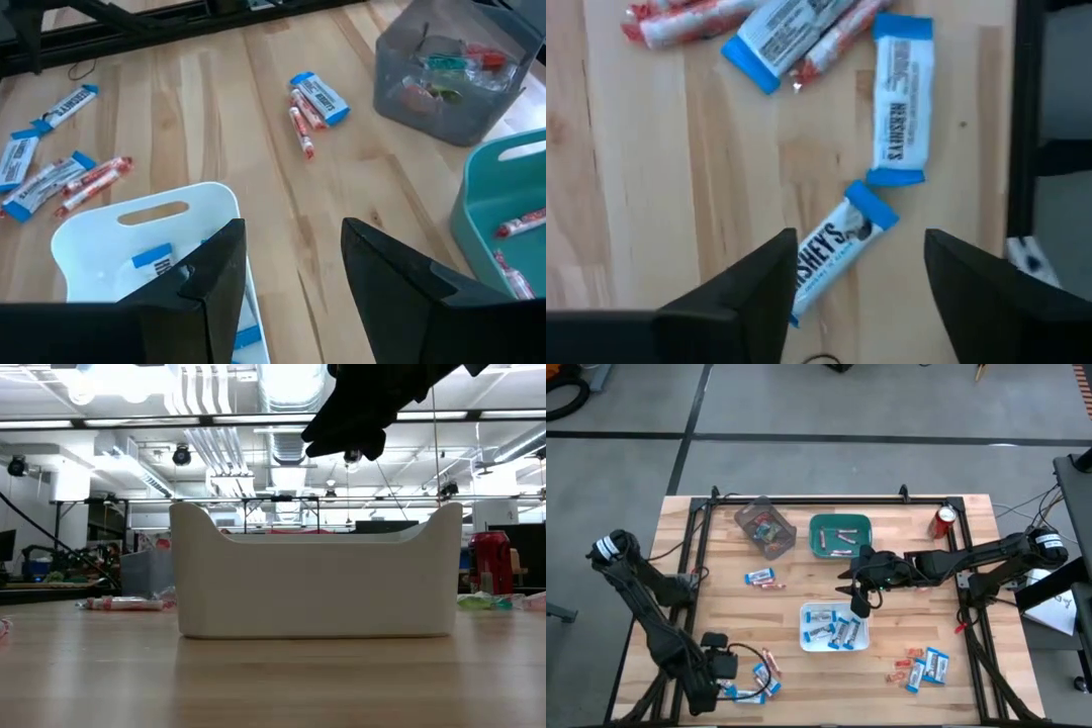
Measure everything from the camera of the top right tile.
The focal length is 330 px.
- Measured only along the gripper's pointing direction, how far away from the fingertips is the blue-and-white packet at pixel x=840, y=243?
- 0.066 meters
